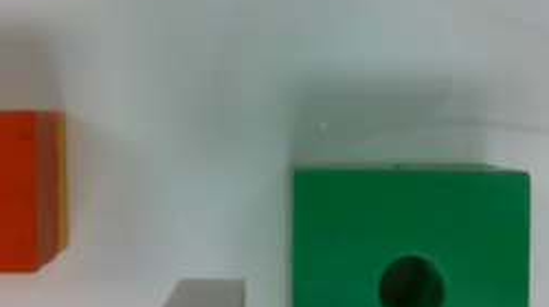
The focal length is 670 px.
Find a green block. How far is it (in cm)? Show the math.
Pixel: (372, 237)
Edge pixels: (293, 276), (528, 276)
Size in pixels = 528 - 293 = 235 px
Real size ≈ 5.4 cm
Depth = focal length × real size / size in pixels = 670 × 5.4 / 235 = 15.4 cm
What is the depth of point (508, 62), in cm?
18.5
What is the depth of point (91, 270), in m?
0.182
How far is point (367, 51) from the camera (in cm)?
18.4
